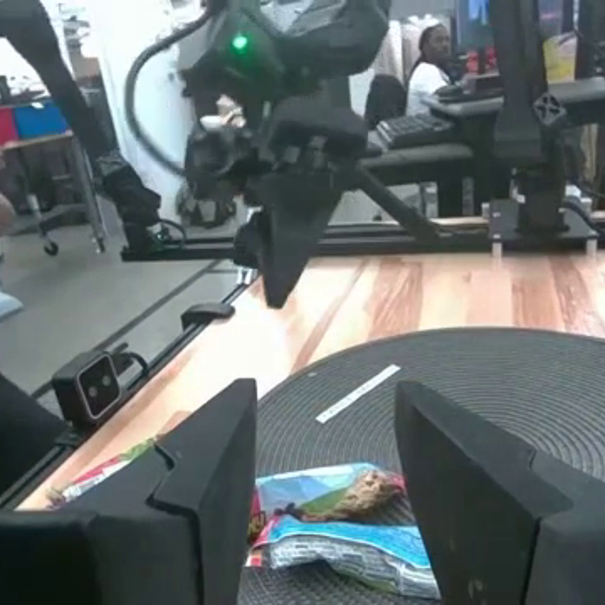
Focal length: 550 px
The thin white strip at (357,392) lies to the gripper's right.
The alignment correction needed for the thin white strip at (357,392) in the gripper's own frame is 2 in right and 7 in down.
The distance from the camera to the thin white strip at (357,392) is 17 in.
